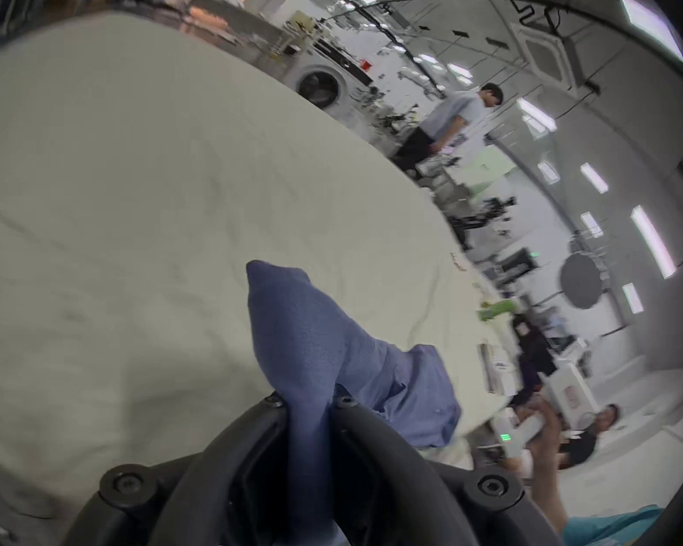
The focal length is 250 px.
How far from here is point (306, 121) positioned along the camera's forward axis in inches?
28.34

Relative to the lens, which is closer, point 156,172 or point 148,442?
point 148,442

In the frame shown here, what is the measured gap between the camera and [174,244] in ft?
0.75

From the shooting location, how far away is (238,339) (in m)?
0.24

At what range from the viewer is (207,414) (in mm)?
179

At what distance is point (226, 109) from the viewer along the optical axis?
1.399 feet

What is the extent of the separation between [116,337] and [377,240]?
20.98 inches

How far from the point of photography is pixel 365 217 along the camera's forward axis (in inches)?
23.78

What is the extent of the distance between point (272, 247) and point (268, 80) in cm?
85.1

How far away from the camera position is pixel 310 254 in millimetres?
385

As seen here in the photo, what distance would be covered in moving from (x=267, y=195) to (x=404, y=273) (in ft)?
1.24

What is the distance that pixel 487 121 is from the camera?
5506 mm

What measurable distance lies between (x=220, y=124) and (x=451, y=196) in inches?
244.48

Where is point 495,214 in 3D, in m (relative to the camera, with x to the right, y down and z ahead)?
(2.825, -1.070, 3.866)

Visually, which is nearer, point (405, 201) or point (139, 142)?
point (139, 142)

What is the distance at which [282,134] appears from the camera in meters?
0.54

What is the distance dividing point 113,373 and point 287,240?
28.7cm

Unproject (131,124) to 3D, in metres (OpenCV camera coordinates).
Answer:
(-0.312, -0.235, 0.233)

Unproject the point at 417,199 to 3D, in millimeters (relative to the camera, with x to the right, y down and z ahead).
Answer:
(399, -379, 1212)

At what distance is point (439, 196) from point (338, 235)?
6262 millimetres

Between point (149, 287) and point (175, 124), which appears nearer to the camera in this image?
point (149, 287)

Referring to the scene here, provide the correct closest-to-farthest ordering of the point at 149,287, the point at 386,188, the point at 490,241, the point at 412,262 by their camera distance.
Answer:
the point at 149,287
the point at 412,262
the point at 386,188
the point at 490,241

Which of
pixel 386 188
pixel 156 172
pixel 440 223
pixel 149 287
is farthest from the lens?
pixel 440 223
